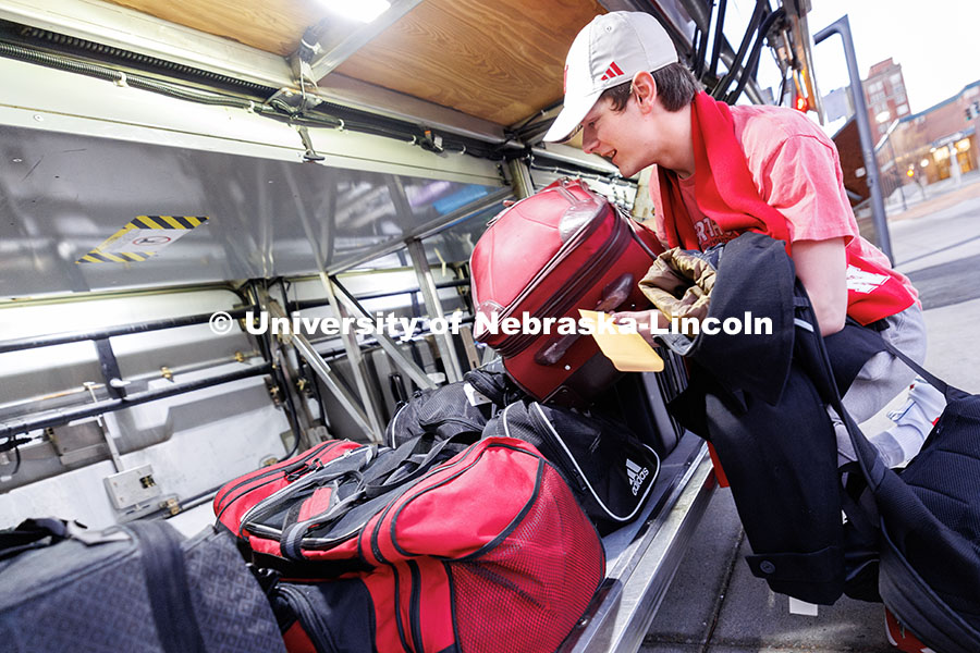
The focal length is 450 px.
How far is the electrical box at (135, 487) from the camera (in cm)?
278.7
